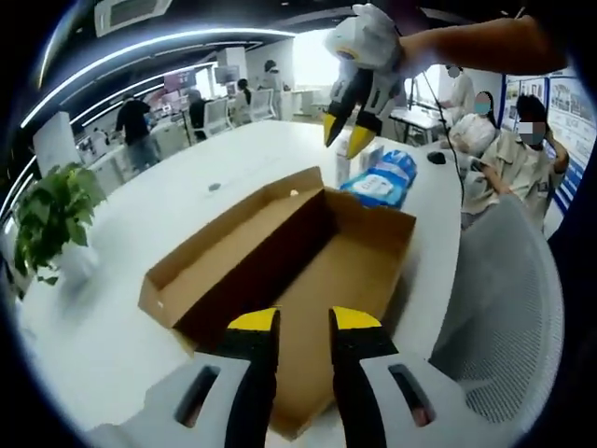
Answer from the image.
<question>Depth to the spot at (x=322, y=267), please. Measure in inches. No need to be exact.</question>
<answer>Approximately 12 in.</answer>
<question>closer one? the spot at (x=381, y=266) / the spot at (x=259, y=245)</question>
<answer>The spot at (x=259, y=245).</answer>
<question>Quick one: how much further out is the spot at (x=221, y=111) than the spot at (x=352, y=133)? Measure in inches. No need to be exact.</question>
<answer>Approximately 78 in.</answer>
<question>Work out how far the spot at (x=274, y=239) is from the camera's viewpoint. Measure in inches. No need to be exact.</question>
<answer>Approximately 10 in.</answer>
